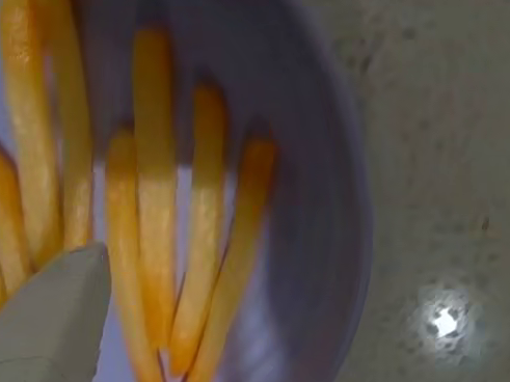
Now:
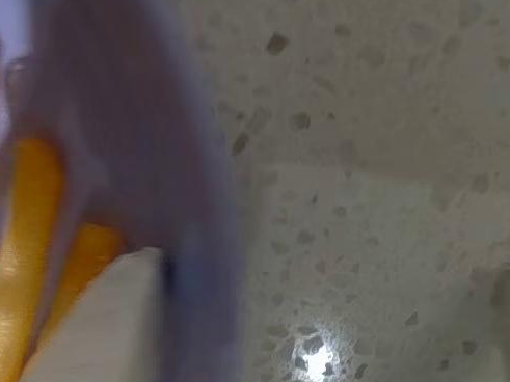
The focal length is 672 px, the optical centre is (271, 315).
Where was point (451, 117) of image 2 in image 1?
out of view
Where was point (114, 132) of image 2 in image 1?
[278, 70]
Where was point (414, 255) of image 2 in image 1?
out of view
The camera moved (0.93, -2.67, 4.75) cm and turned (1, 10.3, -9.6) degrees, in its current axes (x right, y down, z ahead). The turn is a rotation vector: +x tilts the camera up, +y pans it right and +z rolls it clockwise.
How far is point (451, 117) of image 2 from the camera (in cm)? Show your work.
Match in image 1: out of view, so can't triangulate
Depth by eye ≈ 11.6 cm
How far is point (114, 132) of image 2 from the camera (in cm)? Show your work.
Match in image 1: (278, 70)
Lens distortion: small
Without the rotation = (278, 70) rotated by (-1, -10.3, 9.6) degrees = (197, 76)
Shift in x = 197 − 114 = 83 px
Pixels from centre = 197 − 271 = -74 px
Depth = (focal length × move right − pixels from centre × move ahead) ÷ shift = (672 × 0.93 − (-74) × 4.75) ÷ 83 = (624.96 − (-351.5)) ÷ 83 = 976.46 ÷ 83 = 11.8 cm
